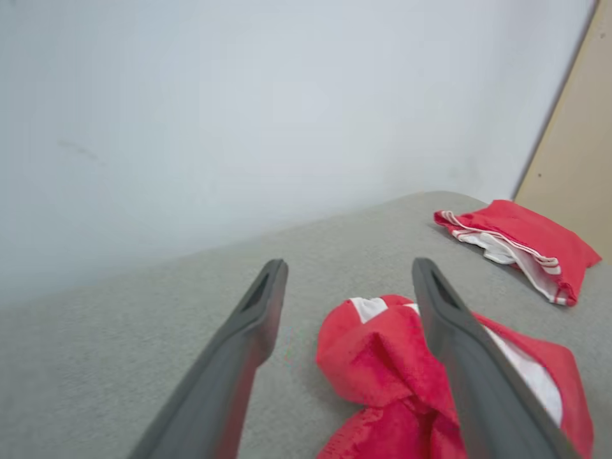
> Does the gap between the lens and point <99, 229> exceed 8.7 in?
yes
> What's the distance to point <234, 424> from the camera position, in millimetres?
approximately 67 mm
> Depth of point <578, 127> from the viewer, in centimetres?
approximately 92.0 cm
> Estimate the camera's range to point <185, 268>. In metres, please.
approximately 0.370 m
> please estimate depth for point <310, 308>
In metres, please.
approximately 0.306 m
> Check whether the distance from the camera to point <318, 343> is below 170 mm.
no
